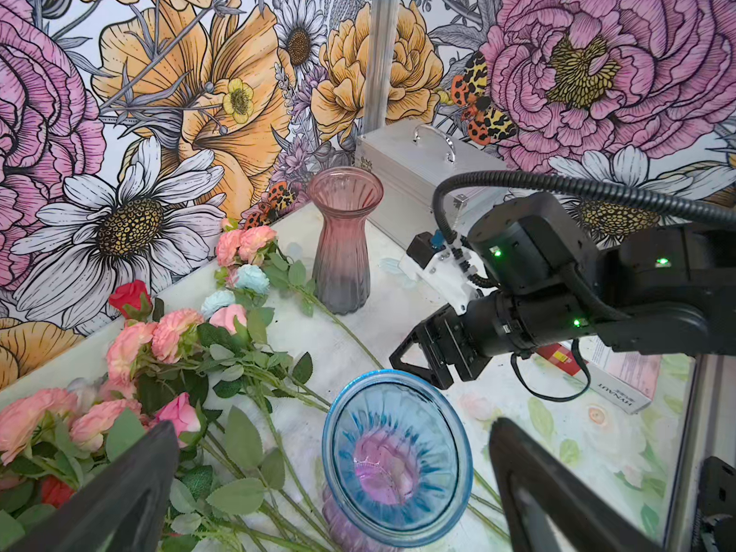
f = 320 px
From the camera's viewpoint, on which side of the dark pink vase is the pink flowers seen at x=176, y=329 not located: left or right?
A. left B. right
B.
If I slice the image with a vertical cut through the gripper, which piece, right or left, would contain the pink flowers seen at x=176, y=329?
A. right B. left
B.
